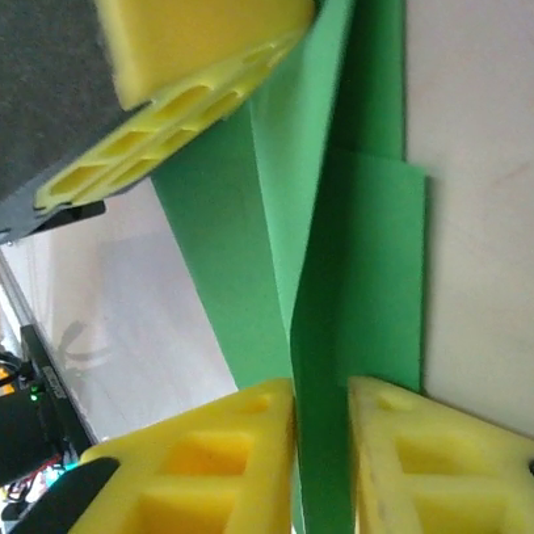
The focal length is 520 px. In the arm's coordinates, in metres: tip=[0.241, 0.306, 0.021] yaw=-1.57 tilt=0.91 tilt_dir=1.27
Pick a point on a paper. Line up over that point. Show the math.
Paper: pixel (358, 259)
Spot straight below the gripper: (330, 400)
Offset right in the picture: about 0.000 m
Offset up in the picture: about 0.026 m
Picture right, in the arm's axes = (cos(yaw), sin(yaw)) = (cos(-1.57), sin(-1.57)) = (0.001, -1.000)
Picture up, in the arm's axes = (-sin(yaw), cos(yaw)) = (1.000, 0.001)
Move = offset right * picture right + offset up * picture up = 0.000 * (0.001, -1.000) + 0.026 * (1.000, 0.001) = (0.026, 0.000) m
New position = tip + move = (0.241, 0.306) + (0.026, 0.000) = (0.267, 0.306) m
Distance to move = sqrt(0.026^2 + 0.000^2) = 0.026 m
Lined up already (within 0.02 m)? 0.026 >= 0.02, so no
